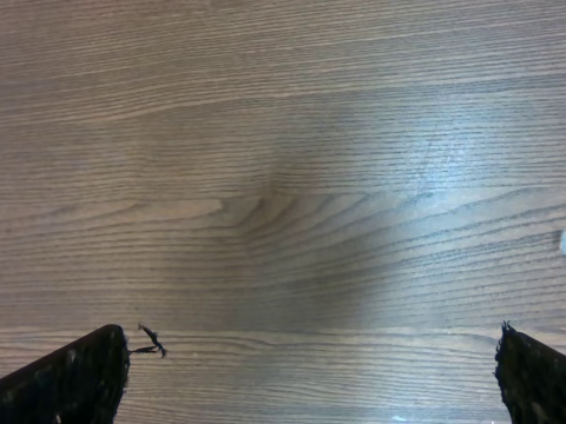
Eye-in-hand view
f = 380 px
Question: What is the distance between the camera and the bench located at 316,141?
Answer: 13.3 in.

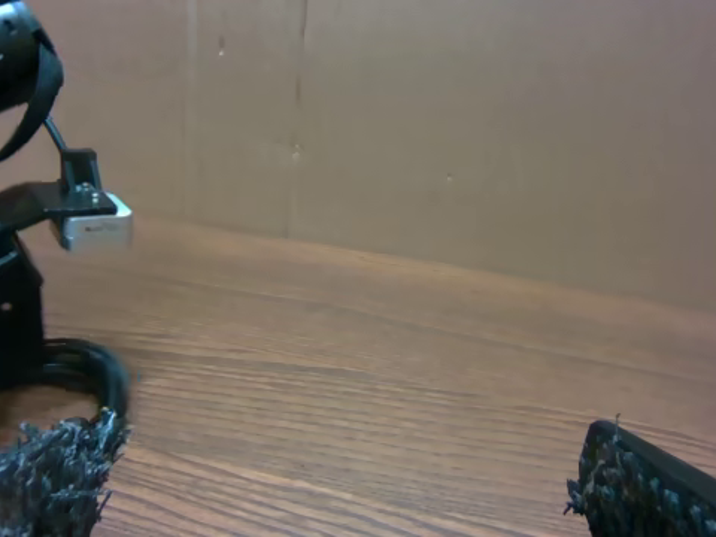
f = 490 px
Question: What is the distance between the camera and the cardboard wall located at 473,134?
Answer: 22.3 in.

